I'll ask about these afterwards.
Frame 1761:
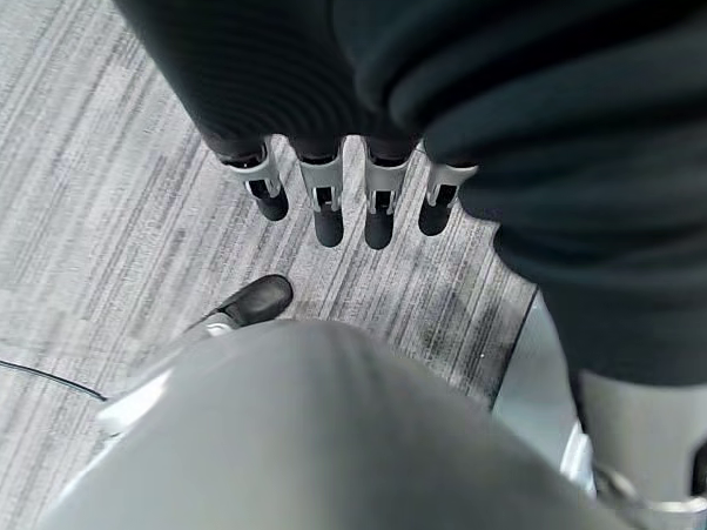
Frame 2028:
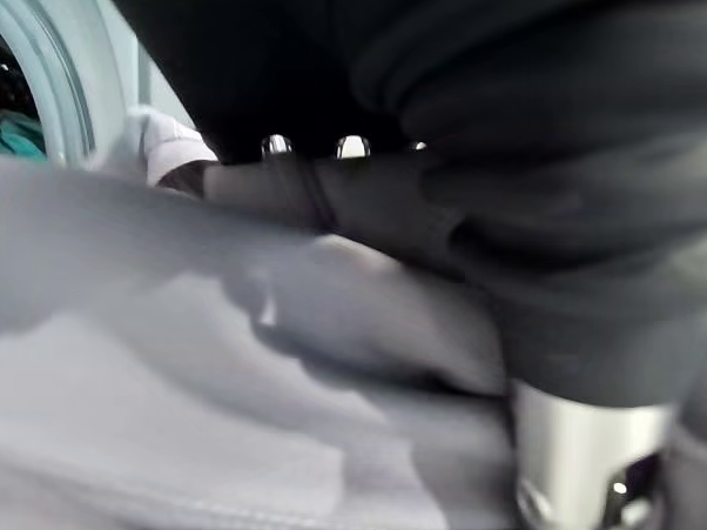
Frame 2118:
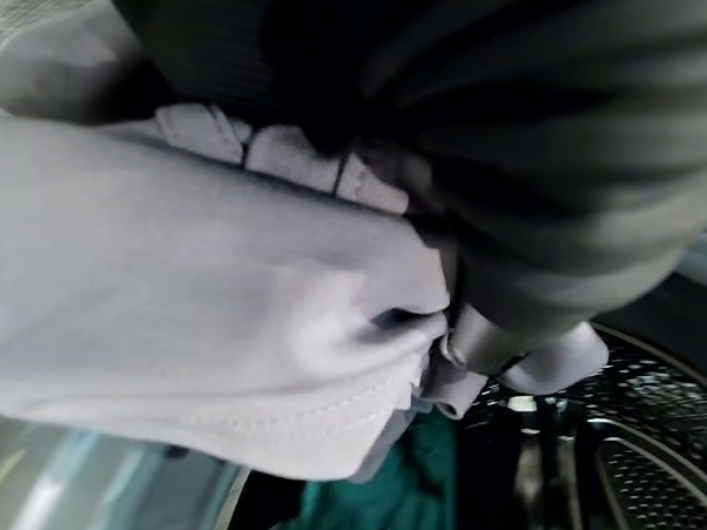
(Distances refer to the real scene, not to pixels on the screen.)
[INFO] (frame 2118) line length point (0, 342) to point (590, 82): 0.107 meters.
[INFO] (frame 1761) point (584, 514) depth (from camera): 0.109 meters.
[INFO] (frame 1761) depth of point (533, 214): 0.058 meters.
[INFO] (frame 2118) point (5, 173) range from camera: 0.069 meters.
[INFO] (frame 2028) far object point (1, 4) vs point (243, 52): Point (1, 4).
